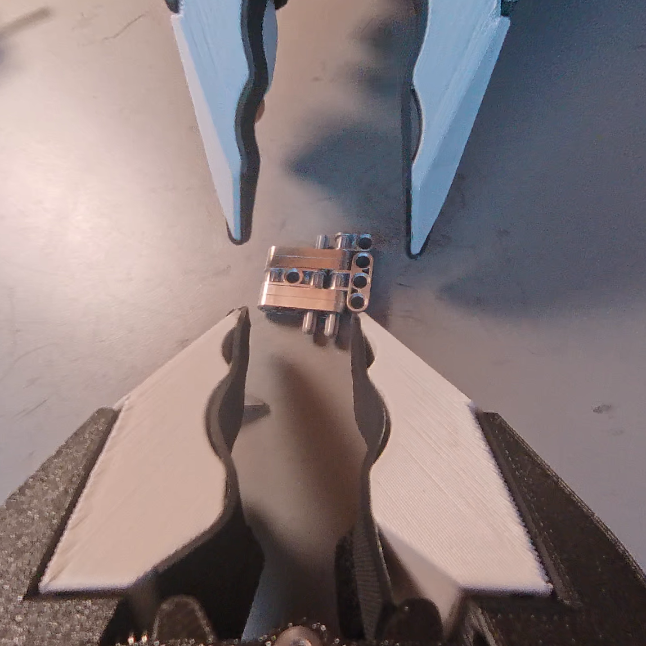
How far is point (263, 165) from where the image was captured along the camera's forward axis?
0.196 m

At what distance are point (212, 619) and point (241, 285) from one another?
0.113m

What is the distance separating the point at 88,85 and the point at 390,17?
0.475 ft

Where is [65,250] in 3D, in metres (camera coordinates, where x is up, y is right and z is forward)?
(0.029, -0.107, 0.188)

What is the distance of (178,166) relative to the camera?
200 mm

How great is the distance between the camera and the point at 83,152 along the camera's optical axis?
208mm

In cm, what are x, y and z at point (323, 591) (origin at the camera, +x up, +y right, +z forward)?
(-8.1, 0.0, 12.9)

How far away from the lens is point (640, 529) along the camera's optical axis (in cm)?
12.9

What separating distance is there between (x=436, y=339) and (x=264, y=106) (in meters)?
0.129

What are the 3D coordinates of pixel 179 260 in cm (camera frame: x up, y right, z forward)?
(2.3, -5.7, 18.1)

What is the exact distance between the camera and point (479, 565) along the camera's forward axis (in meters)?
0.064

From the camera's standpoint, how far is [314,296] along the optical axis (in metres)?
0.160

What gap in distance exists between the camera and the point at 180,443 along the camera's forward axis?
0.084m

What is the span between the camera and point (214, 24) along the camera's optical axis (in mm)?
134

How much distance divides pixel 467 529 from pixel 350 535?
0.074m

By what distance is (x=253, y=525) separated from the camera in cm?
13.8
